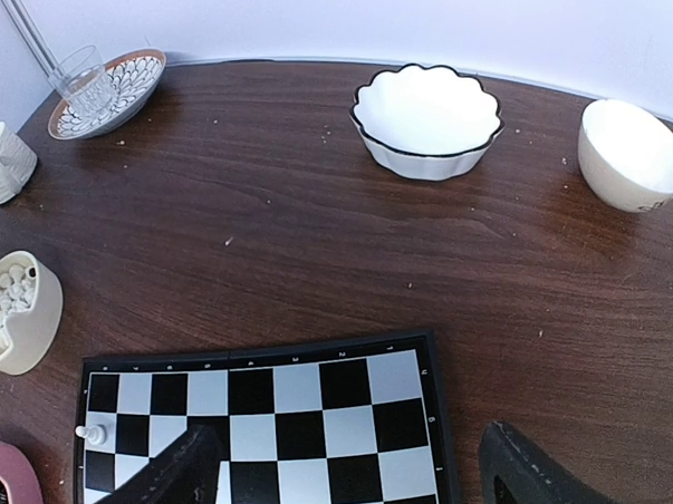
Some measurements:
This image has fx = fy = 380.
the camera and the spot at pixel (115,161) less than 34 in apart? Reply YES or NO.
YES.
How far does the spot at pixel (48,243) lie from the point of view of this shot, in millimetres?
358
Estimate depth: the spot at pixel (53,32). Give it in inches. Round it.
21
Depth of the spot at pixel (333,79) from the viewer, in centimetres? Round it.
43
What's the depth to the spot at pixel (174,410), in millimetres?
236
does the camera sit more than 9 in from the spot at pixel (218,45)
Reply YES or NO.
YES.
